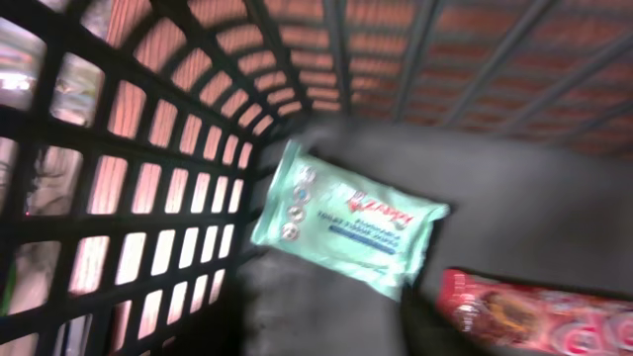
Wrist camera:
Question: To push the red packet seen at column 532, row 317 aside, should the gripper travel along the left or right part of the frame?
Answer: right

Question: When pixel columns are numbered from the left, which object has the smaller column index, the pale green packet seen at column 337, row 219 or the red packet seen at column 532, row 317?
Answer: the pale green packet

